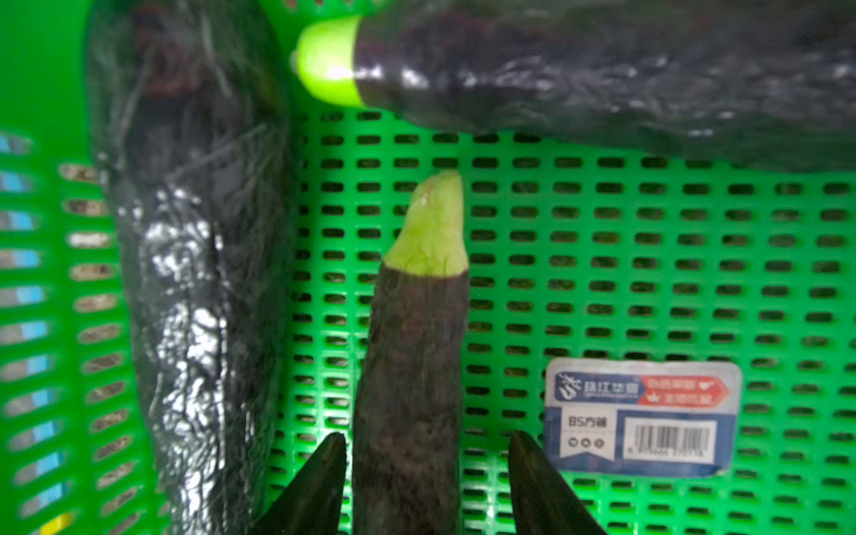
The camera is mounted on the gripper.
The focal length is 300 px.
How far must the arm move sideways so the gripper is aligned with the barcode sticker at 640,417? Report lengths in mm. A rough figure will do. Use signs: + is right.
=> +66
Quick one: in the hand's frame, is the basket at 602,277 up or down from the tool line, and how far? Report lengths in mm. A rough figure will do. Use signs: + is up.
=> +48
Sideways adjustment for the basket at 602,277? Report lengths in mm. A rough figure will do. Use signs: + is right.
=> +52
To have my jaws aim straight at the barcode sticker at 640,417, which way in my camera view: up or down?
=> up
